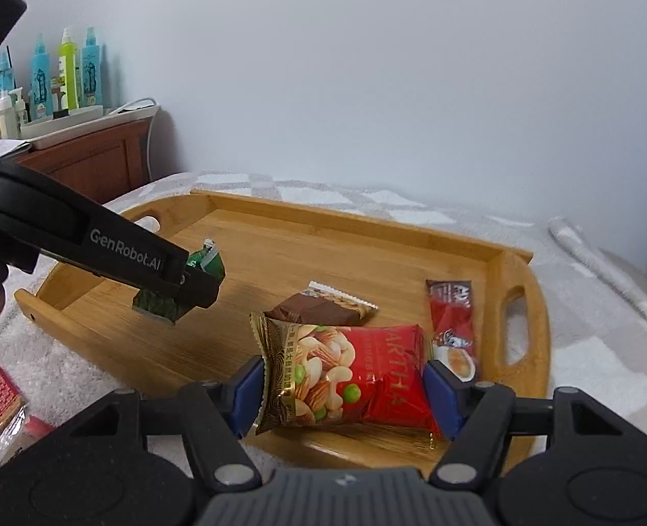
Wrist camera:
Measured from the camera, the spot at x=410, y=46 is 498 mm away.
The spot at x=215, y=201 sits 426 mm from the camera.
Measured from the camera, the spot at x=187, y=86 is 660 mm away.
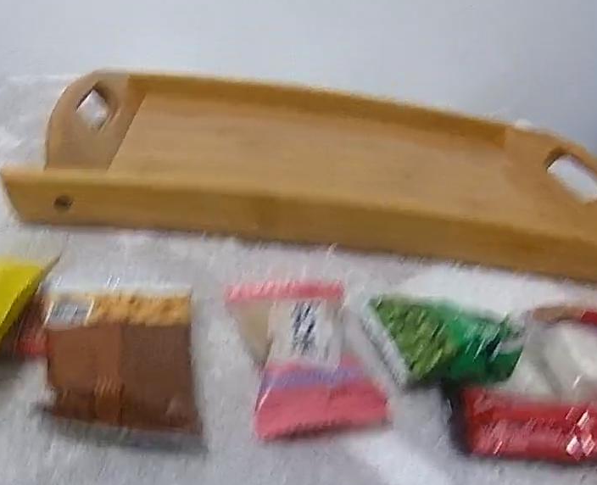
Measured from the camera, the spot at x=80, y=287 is 229 mm away.
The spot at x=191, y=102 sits 486 mm from the camera.
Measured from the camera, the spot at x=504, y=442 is 206 mm away.
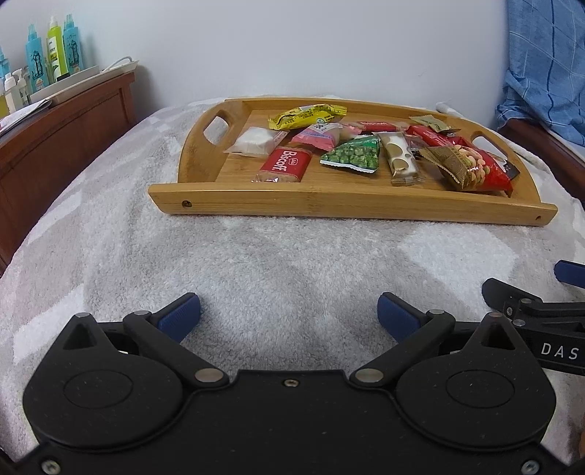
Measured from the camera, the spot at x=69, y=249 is 190 mm away.
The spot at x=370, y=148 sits 221 mm from the camera.
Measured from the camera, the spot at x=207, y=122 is 264 mm away.
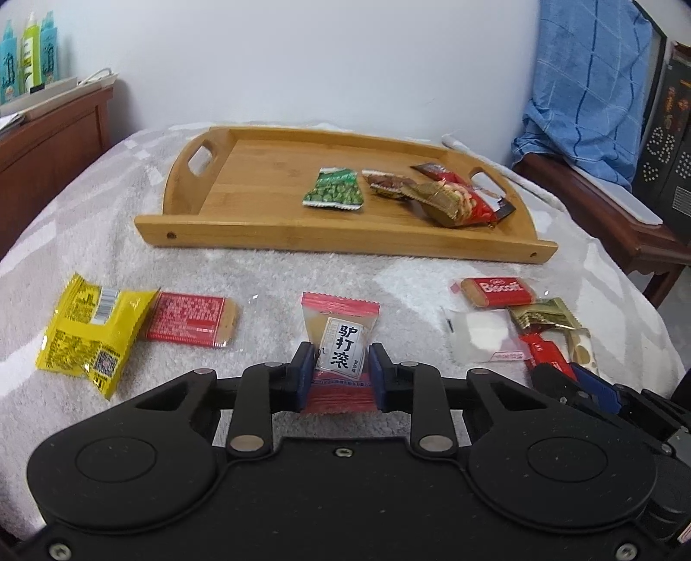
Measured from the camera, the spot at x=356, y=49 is 550 mm away.
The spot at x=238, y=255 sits 234 mm from the camera.
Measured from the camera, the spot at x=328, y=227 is 231 mm away.
